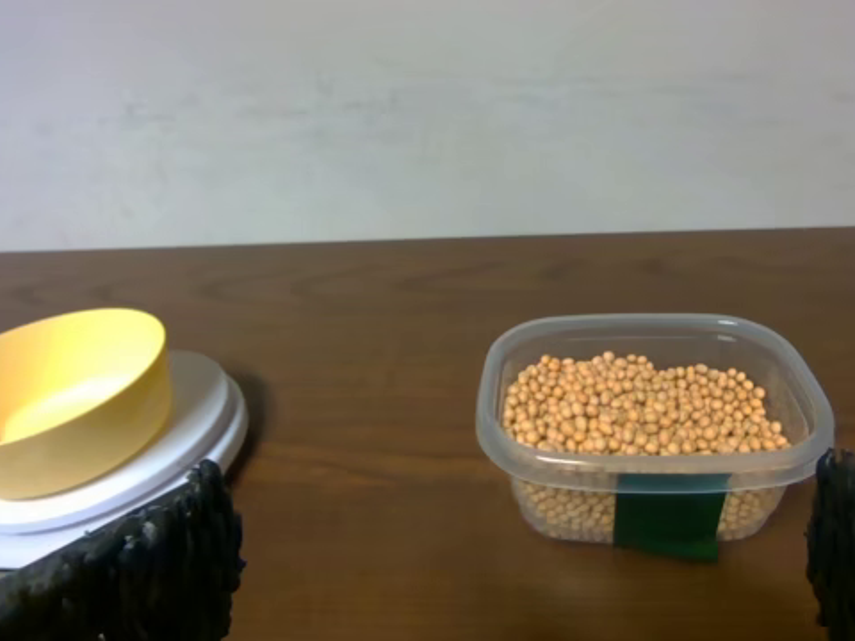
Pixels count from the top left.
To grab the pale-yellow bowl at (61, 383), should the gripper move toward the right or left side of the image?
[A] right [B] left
B
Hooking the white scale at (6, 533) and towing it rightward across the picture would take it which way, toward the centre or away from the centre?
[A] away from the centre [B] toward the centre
B
